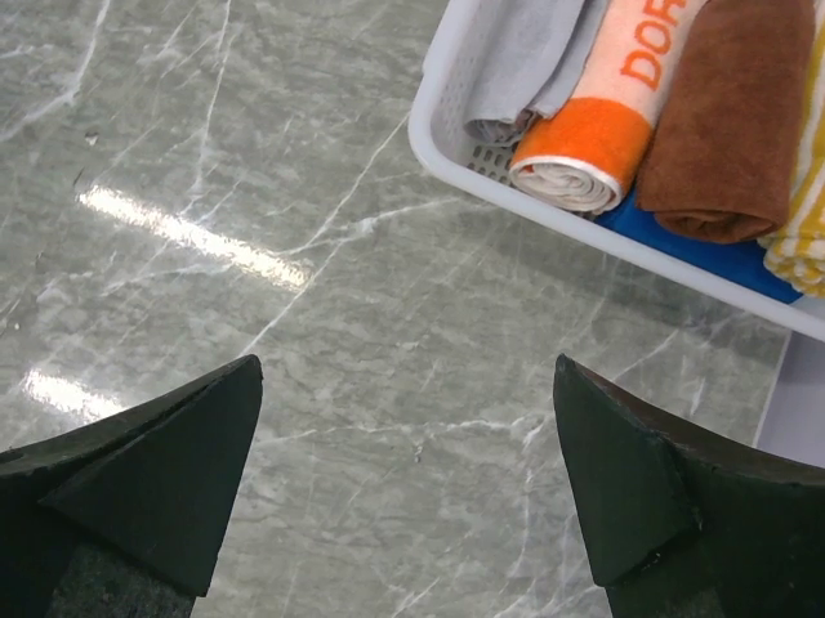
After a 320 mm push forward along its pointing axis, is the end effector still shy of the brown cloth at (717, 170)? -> No.
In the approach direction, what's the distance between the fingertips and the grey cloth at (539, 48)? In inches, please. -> Approx. 11.6 in.
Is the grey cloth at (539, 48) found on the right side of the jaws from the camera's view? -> Yes.
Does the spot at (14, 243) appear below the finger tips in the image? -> No.
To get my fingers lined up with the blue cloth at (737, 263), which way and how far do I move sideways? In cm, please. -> Right 23.3 cm.
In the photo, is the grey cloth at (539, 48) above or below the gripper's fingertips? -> Above.
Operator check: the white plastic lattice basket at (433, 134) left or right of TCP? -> Right.
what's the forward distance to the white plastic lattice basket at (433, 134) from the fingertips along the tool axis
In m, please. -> Approx. 0.214 m.
